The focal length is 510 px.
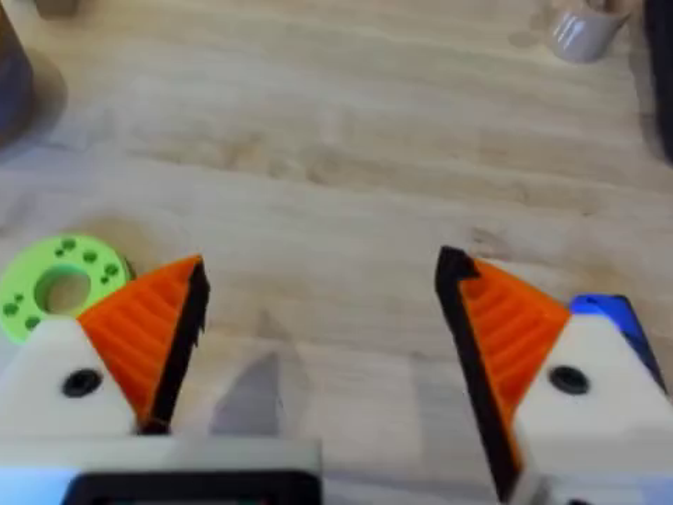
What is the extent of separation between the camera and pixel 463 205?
450mm

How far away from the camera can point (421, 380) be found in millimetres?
382

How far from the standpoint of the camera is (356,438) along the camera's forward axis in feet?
1.178

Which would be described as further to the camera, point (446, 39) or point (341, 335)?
point (446, 39)

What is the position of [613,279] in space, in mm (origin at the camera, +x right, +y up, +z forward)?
(229, -23, 438)

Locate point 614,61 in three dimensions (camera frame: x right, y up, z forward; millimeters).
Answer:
(290, 201, 548)

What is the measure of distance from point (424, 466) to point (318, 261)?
0.167 metres

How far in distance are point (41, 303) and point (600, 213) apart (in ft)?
1.513

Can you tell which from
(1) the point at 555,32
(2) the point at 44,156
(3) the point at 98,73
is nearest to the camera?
(2) the point at 44,156

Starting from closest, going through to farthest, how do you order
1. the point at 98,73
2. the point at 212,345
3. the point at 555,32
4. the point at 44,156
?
the point at 212,345
the point at 44,156
the point at 98,73
the point at 555,32

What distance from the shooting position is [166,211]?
412mm

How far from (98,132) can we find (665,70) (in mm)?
525

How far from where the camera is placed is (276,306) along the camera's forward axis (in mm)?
391

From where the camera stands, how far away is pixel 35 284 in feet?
1.157

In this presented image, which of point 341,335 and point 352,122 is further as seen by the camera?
point 352,122

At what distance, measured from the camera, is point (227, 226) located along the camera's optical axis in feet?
1.355

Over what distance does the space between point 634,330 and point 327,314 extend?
0.223 m

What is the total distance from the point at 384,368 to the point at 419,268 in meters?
0.087

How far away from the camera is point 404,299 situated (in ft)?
1.333

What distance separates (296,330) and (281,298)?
0.028 metres

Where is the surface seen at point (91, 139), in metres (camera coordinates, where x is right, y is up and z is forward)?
(-0.211, 0.097, 0.431)

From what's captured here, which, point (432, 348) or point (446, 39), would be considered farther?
point (446, 39)

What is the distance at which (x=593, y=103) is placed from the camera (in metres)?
0.520
